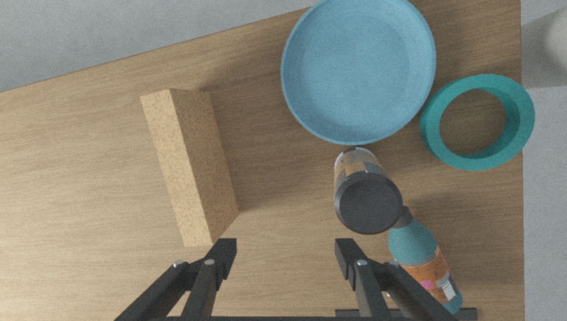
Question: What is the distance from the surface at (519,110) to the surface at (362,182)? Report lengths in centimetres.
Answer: 20 centimeters

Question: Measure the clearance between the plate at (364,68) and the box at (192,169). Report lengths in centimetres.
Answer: 10 centimeters

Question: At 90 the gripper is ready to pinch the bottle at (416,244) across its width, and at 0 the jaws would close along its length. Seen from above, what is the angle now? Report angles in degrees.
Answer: 62 degrees

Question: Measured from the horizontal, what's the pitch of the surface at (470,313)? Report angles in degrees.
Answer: 1 degree

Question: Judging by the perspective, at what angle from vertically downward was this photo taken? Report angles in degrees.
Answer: 17 degrees

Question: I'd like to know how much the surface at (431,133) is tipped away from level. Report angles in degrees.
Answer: 0 degrees

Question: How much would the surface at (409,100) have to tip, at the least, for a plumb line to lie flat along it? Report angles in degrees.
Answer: 59 degrees

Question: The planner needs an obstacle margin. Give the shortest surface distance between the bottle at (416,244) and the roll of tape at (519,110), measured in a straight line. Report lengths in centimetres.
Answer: 6 centimeters

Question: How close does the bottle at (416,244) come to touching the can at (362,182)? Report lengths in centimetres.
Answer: 4 centimeters

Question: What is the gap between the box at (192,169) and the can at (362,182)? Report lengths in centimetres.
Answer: 15 centimeters

